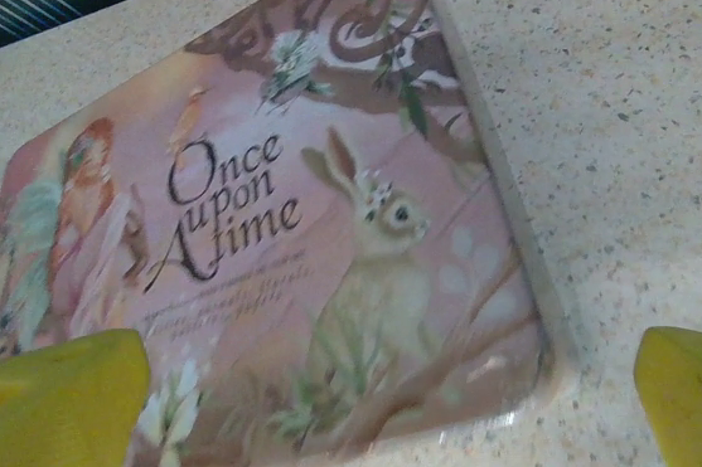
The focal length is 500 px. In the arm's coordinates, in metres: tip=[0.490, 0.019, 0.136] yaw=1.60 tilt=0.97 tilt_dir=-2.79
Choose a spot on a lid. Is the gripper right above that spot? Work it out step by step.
Lid: pixel (293, 228)
Going straight down, the gripper lands at: (451, 364)
Gap right in the image ≈ -0.051 m
Gap up in the image ≈ 0.043 m
Image right, in the arm's axes = (cos(yaw), sin(yaw)) = (cos(1.60), sin(1.60)) = (-0.029, 1.000)
Image up, in the arm's axes = (-sin(yaw), cos(yaw)) = (-1.000, -0.029)
Move = gap right × image right + gap up × image up = -0.051 × (-0.029, 1.000) + 0.043 × (-1.000, -0.029) = (-0.042, -0.052) m
New position = tip + move = (0.490, 0.019) + (-0.042, -0.052) = (0.448, -0.033) m
Length of the move = √((-0.042)² + (-0.052)²) = 0.067 m
Lined up (within 0.02 m)? 0.067 ≥ 0.02, so no
